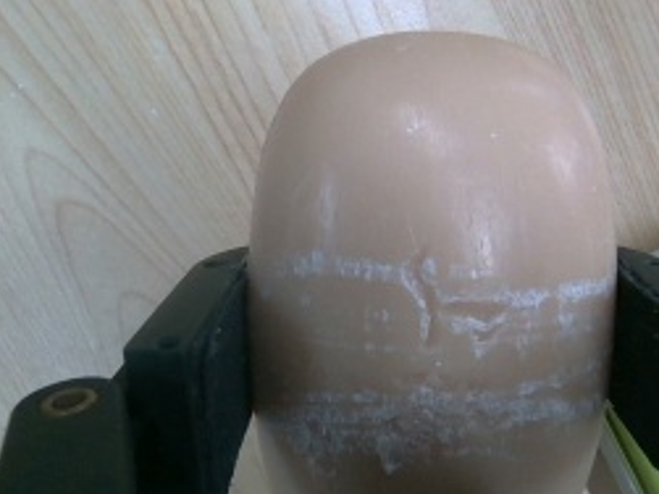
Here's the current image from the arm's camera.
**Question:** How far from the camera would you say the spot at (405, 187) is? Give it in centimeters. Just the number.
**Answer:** 7

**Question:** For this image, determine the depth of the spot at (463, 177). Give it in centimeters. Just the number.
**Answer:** 7

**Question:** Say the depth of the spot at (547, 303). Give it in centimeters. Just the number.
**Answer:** 7

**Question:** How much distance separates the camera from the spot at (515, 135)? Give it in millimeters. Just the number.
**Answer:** 73

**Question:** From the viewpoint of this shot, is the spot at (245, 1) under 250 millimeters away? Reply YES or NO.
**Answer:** YES

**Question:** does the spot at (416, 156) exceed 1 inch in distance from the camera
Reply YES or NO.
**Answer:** YES

